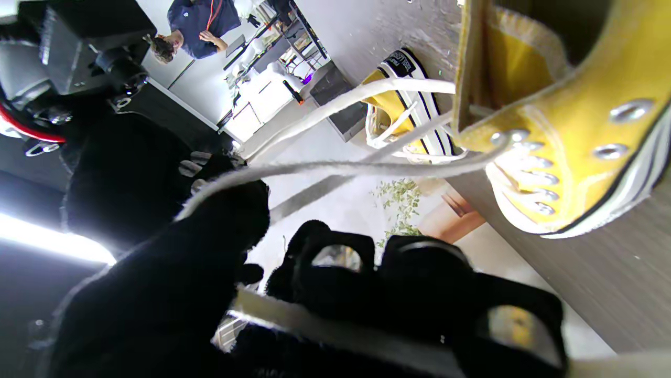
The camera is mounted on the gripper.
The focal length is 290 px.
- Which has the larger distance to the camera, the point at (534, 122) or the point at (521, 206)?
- The farther one is the point at (521, 206).
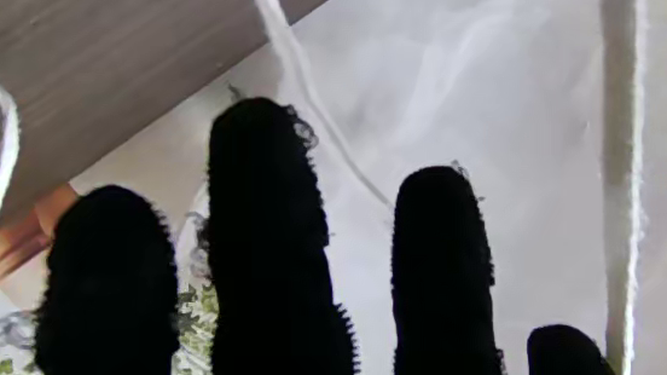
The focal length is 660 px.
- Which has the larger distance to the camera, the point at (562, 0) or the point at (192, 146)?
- The farther one is the point at (562, 0).
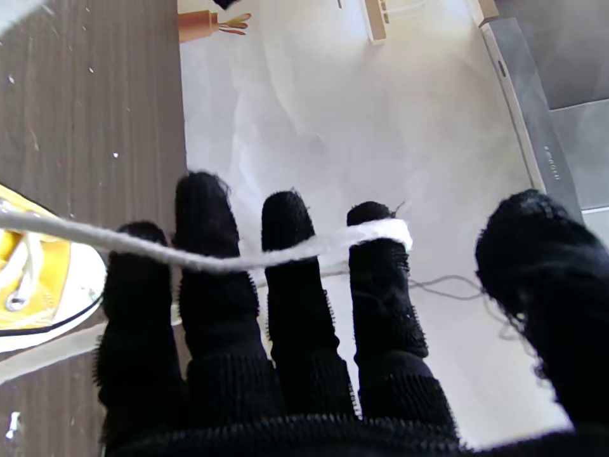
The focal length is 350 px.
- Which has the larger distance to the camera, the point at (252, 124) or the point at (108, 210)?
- The farther one is the point at (252, 124).
